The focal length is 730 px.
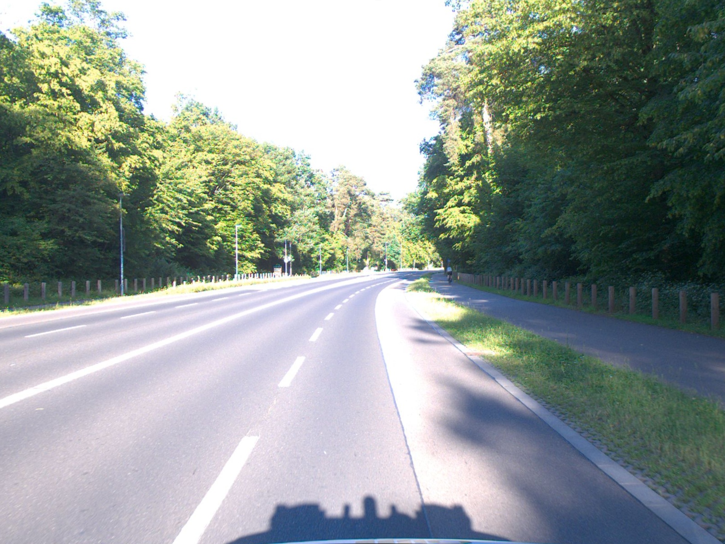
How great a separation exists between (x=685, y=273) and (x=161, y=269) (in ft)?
141

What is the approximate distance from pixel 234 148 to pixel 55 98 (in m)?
39.5

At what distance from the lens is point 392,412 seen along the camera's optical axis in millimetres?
7914

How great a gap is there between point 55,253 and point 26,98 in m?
9.20

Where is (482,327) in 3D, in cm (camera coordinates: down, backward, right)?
(131, -1816, 298)

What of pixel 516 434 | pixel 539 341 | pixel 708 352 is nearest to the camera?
pixel 516 434

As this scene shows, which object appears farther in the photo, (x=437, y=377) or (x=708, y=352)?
(x=708, y=352)

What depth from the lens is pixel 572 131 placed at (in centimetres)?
2571

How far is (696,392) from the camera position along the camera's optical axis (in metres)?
8.11

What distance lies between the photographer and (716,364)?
11394mm

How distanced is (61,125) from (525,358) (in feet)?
110

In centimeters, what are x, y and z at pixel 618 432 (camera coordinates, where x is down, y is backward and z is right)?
(149, -707, 248)

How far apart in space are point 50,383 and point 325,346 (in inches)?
238

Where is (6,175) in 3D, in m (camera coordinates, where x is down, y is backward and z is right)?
(-4.45, -35.72, -17.23)

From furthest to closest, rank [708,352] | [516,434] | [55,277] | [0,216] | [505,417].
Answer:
1. [55,277]
2. [0,216]
3. [708,352]
4. [505,417]
5. [516,434]

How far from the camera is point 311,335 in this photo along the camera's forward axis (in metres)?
16.6

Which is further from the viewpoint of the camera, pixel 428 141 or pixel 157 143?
pixel 428 141

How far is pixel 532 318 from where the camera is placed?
21.8 metres

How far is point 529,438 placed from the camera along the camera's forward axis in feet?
22.4

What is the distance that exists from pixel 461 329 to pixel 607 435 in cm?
1147

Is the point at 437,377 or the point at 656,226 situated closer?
the point at 437,377

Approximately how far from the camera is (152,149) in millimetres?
46172

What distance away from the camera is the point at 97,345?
1439cm
